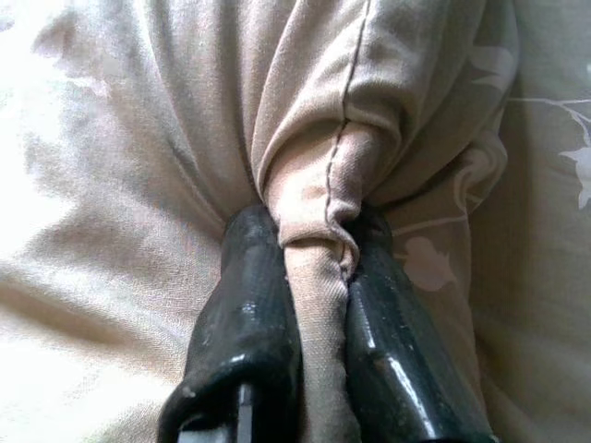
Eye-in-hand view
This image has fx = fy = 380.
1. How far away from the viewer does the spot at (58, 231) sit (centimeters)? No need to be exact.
About 9 centimeters.
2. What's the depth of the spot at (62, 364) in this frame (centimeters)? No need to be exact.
9 centimeters, roughly.
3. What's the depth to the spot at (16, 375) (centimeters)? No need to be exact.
Its depth is about 9 centimeters.
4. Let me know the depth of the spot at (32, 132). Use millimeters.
98 millimeters.
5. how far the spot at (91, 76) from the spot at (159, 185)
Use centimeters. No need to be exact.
The distance is about 4 centimeters.
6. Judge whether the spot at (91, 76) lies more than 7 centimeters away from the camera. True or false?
True.
